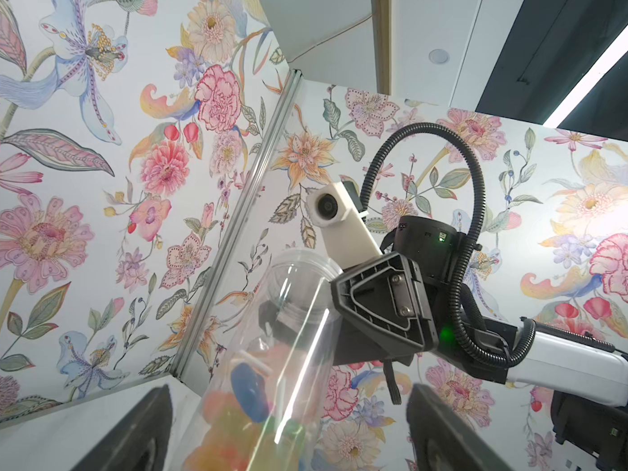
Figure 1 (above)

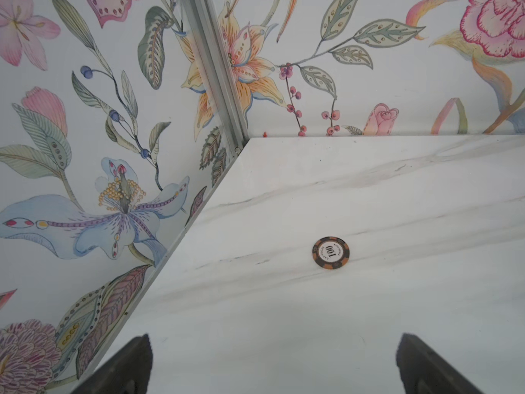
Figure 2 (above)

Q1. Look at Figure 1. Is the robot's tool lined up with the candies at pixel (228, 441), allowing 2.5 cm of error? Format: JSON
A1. {"result": false}

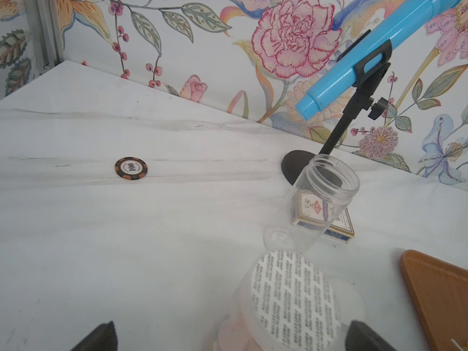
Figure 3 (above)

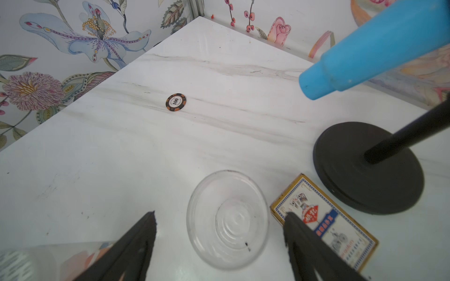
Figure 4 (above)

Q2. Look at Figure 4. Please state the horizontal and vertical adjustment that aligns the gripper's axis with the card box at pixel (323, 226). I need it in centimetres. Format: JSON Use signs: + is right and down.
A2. {"right_cm": 10.9, "down_cm": 6.8}

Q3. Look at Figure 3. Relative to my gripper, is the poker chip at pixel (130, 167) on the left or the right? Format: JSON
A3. {"result": "left"}

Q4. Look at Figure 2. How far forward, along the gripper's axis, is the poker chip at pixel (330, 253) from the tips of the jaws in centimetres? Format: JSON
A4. {"result_cm": 16.8}

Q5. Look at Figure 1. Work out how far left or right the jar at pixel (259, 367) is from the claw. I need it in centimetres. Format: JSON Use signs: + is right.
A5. {"right_cm": -1.5}

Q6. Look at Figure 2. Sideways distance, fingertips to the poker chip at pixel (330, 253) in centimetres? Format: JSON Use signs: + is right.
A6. {"right_cm": 6.1}

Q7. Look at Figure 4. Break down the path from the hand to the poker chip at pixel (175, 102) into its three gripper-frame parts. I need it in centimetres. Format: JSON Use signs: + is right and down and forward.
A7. {"right_cm": -9.0, "down_cm": -0.3, "forward_cm": 23.9}

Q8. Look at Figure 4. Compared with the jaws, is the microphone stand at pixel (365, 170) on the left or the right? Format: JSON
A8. {"result": "right"}

